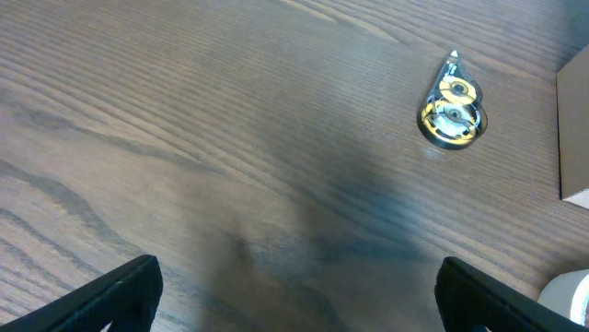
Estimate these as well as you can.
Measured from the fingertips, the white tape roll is 6.1in away.
